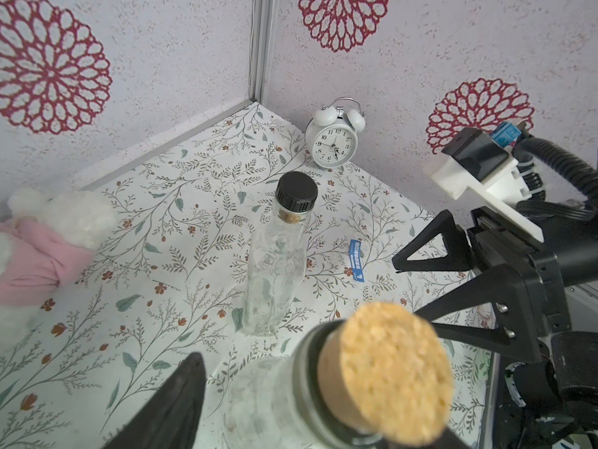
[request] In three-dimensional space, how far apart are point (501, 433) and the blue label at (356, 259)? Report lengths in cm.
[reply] 29.3 cm
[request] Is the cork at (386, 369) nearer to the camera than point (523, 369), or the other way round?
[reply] the cork at (386, 369)
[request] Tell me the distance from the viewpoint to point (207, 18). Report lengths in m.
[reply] 0.504 m
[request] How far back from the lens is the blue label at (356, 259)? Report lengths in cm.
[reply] 46.9 cm
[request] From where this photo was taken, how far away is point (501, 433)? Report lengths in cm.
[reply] 36.1 cm
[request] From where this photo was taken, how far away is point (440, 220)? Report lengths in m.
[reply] 0.280 m
